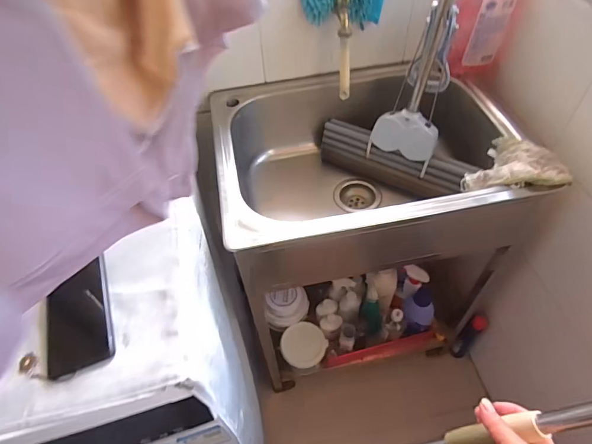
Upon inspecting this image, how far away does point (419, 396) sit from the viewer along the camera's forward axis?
1.277m

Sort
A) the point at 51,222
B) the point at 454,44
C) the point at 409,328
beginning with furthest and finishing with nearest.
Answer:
1. the point at 409,328
2. the point at 454,44
3. the point at 51,222

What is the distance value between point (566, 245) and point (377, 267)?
0.438 m

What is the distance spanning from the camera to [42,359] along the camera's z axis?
0.464 m

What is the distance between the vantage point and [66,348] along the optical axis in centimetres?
45.9

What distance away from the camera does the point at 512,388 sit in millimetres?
1031

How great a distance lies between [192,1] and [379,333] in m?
1.080

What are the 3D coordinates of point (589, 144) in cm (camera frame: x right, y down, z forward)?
(50.9, -13.4, 68.5)

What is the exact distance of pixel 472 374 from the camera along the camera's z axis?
1.211 m

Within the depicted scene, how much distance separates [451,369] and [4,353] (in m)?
1.310

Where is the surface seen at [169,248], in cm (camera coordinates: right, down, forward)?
(-17.7, 3.8, 55.4)

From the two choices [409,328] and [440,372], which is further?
[440,372]

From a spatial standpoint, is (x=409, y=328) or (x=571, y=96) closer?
(x=571, y=96)

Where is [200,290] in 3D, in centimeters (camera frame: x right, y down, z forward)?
(-13.5, 9.8, 56.0)

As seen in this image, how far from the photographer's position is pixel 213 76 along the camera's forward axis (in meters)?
0.838

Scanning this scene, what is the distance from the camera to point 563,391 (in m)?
0.851

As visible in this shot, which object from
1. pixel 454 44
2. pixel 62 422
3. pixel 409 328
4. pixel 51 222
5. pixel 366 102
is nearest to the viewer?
pixel 51 222

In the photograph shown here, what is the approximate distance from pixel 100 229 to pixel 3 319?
66 millimetres

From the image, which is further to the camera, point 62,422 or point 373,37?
point 373,37

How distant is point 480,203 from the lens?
25.65 inches

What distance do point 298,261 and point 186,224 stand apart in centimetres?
48.7

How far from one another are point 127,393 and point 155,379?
0.032 meters

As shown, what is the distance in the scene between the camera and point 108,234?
212mm
